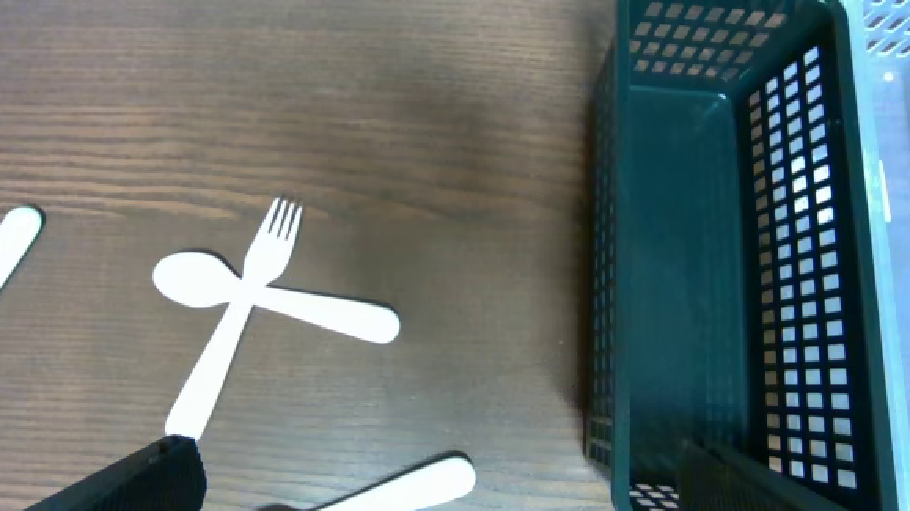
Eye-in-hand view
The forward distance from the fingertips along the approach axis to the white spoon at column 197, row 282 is 221 mm.
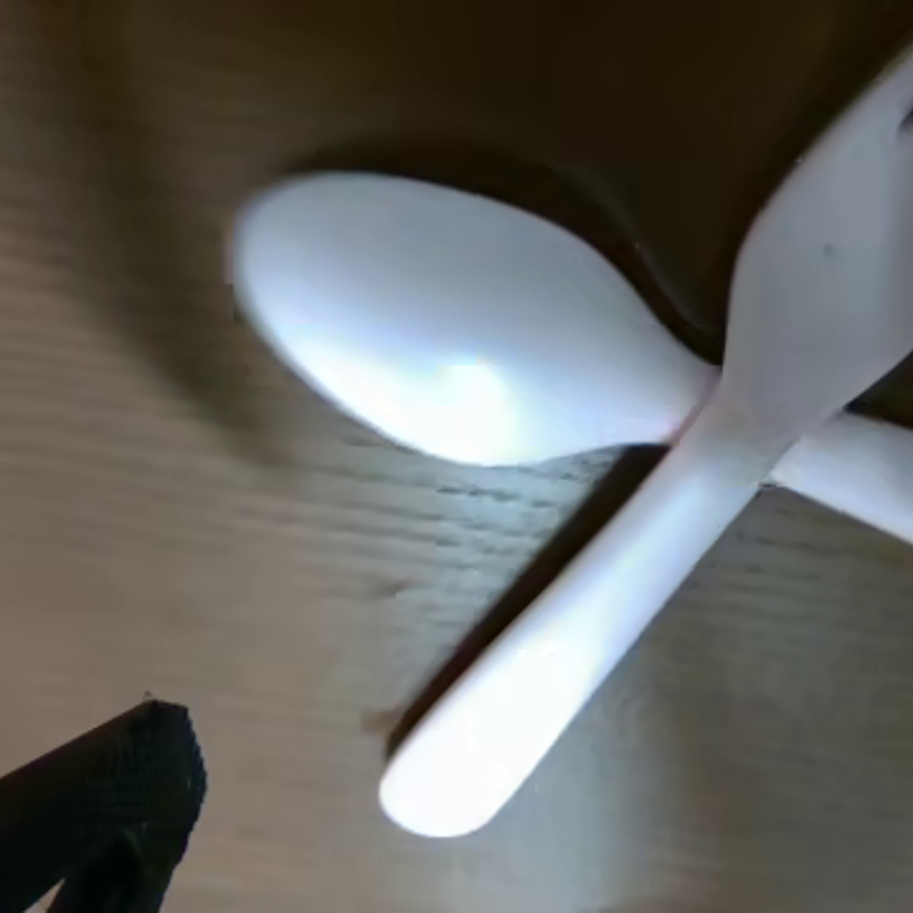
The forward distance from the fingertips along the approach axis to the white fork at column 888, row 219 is 32 mm.
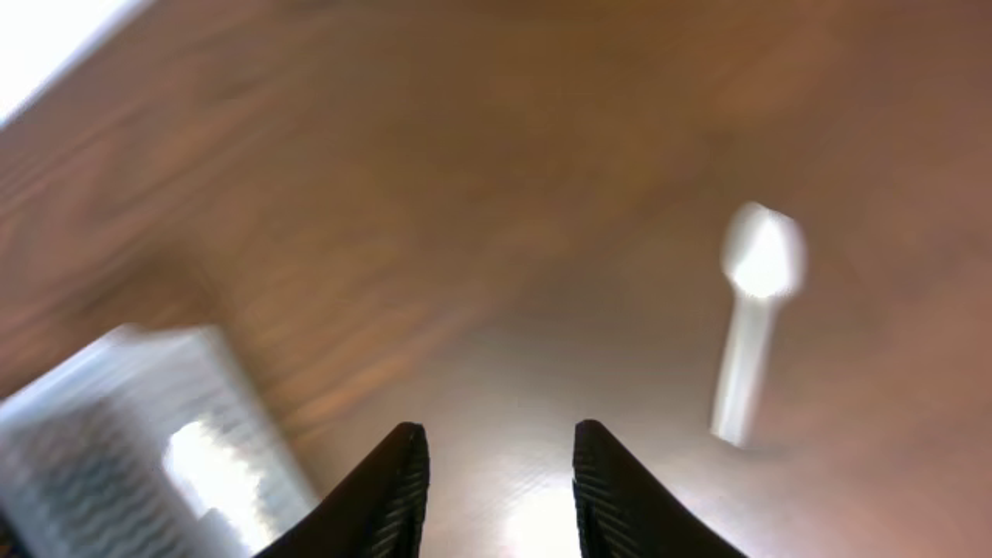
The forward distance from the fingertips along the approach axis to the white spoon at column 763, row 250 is 259 mm.
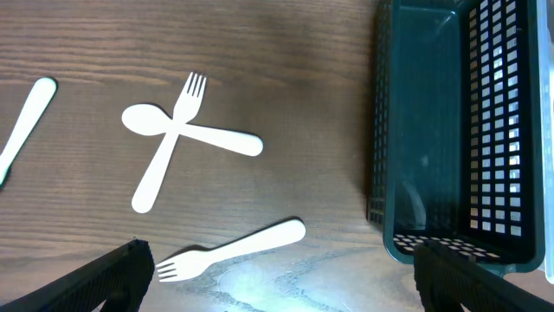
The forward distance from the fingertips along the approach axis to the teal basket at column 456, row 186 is 194 mm.
